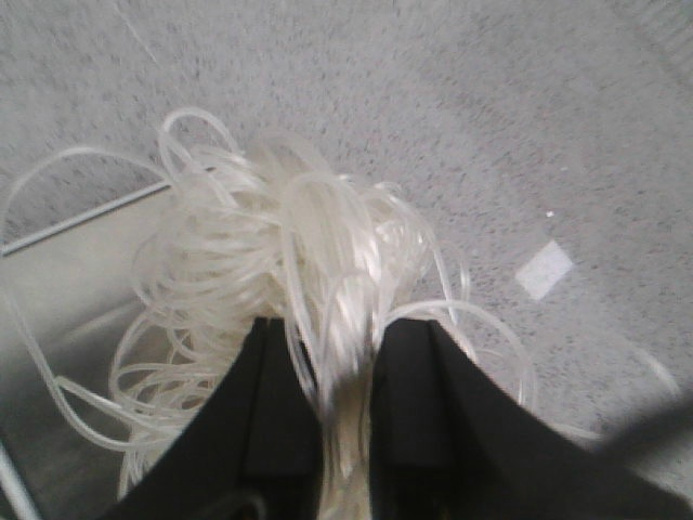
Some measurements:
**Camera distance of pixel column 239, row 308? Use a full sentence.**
The range from the camera to pixel column 239, row 308 is 0.139 m.

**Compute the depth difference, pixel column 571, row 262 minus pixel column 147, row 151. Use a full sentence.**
The offset in depth of pixel column 571, row 262 relative to pixel column 147, row 151 is 0.076 m.

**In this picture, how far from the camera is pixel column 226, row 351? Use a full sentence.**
The distance between the lens and pixel column 226, row 351 is 0.158 m.

